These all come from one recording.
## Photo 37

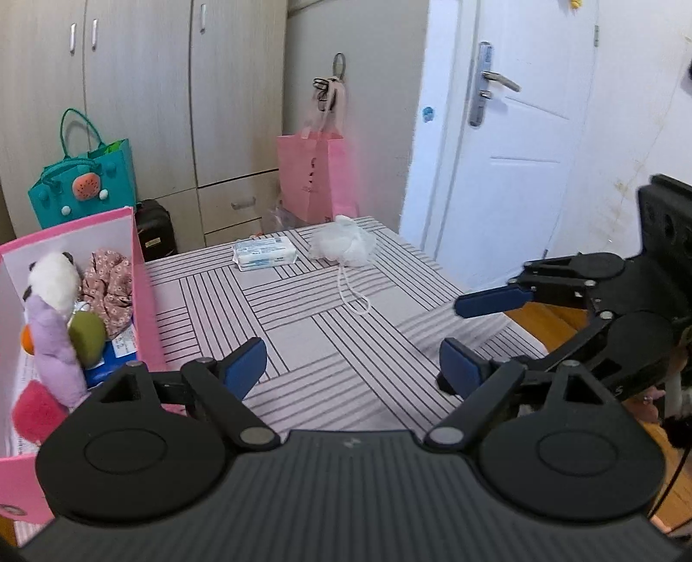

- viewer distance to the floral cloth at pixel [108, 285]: 28.8cm
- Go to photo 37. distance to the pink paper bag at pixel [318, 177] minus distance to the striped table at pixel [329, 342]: 53.9cm
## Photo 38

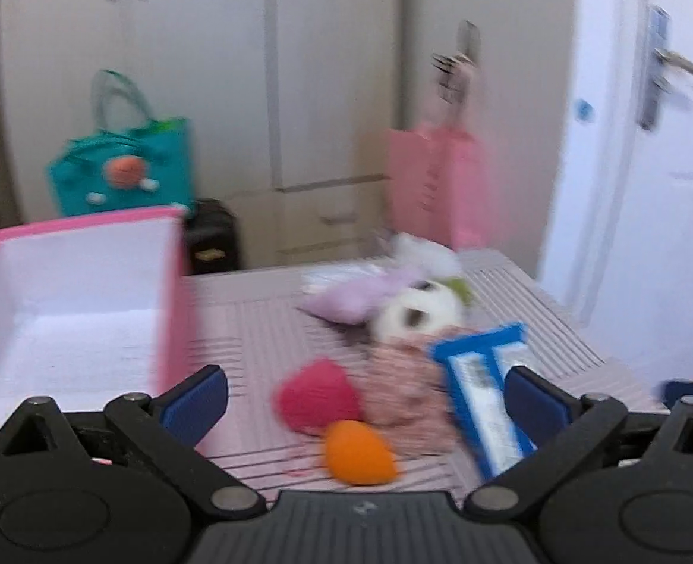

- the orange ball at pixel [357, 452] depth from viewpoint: 25.9cm
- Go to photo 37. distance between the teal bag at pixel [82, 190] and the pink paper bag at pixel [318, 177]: 64.8cm
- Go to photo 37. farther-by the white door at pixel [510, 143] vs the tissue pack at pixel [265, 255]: 40.5cm
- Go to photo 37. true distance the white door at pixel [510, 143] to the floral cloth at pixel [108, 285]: 99.6cm
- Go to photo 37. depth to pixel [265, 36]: 88.2cm
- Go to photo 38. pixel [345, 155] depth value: 119.7cm
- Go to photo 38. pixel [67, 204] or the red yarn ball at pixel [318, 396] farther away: pixel [67, 204]
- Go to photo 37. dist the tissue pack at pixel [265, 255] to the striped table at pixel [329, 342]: 15.5cm
